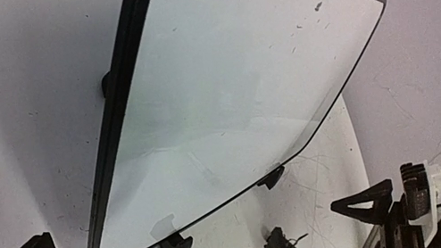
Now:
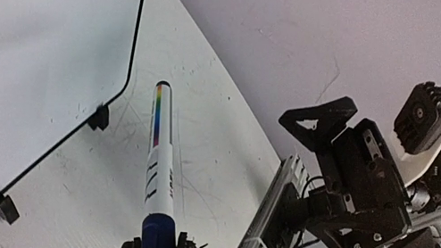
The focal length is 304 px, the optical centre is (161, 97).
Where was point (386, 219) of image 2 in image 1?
moved
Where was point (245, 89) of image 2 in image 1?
[362, 143]
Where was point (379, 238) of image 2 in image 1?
moved
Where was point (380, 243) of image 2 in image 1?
moved
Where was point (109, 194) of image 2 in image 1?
[263, 229]
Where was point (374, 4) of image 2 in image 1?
out of view
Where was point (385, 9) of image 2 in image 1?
out of view
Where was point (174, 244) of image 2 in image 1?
on the gripper
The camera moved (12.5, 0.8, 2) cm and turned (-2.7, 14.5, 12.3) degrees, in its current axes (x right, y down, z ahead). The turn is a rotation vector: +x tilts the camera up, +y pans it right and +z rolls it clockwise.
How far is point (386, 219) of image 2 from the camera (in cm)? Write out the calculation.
In image 1: it moved, so can't triangulate
Estimated depth ≈ 16.4 cm
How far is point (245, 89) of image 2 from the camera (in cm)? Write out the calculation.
In image 1: (362, 143)
Lens distortion: too large to triangulate
Estimated depth ≈ 69.6 cm
